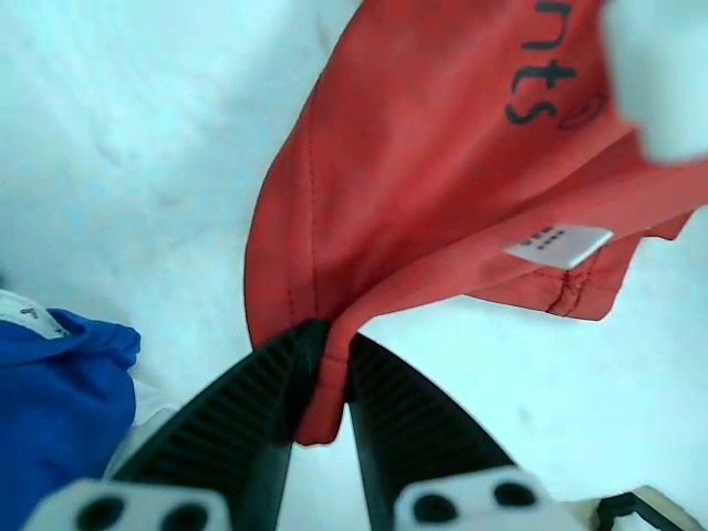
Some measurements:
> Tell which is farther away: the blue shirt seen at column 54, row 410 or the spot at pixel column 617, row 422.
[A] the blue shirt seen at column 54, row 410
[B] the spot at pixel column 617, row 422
[B]
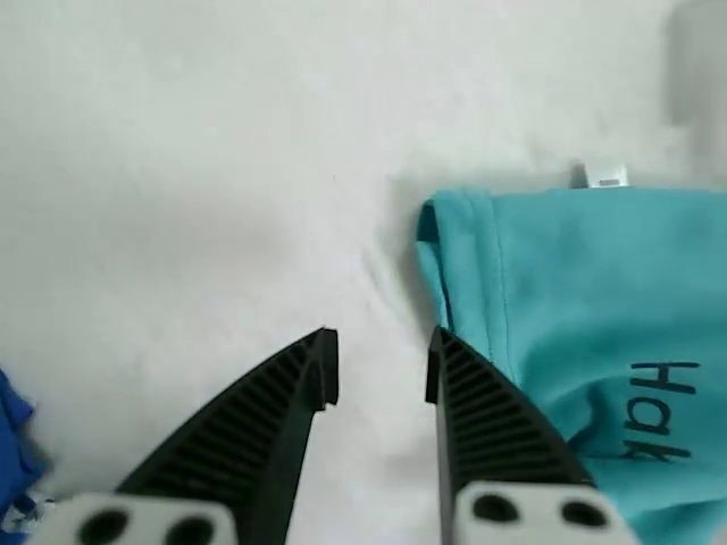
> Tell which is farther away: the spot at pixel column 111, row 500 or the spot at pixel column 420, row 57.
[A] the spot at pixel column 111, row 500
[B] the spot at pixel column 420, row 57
[B]
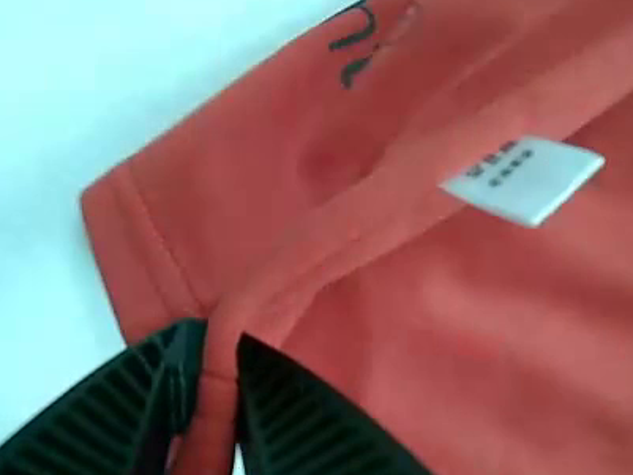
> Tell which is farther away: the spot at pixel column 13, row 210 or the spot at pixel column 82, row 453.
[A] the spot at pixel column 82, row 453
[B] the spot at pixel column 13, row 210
[B]
